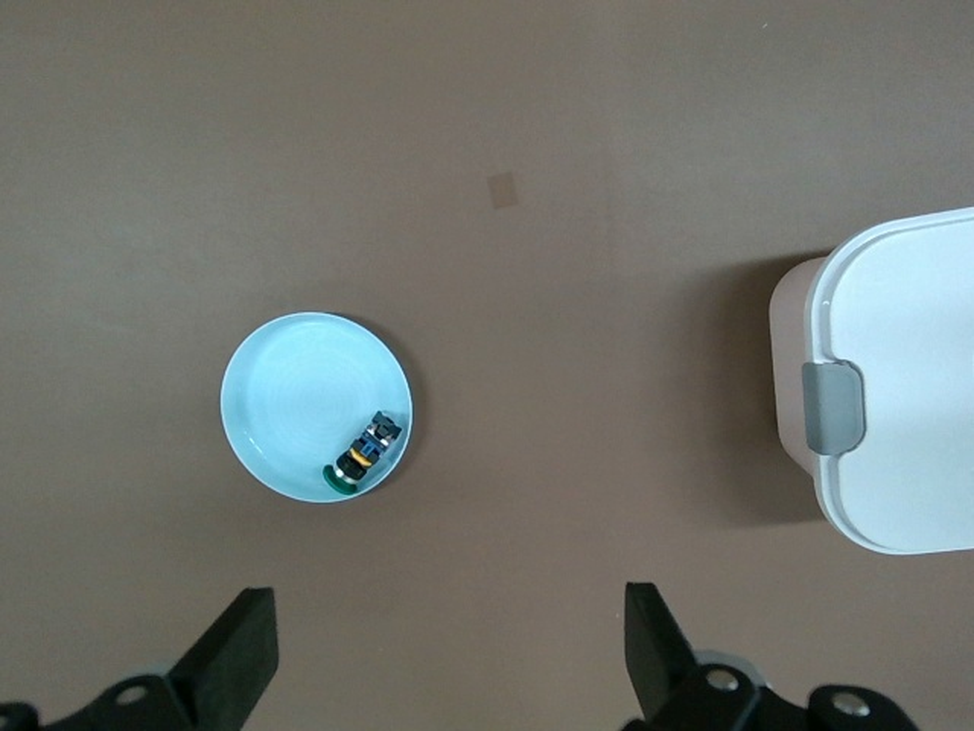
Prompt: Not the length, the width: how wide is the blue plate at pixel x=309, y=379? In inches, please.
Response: About 7.3 inches.

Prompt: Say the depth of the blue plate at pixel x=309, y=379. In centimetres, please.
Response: About 57.0 centimetres.

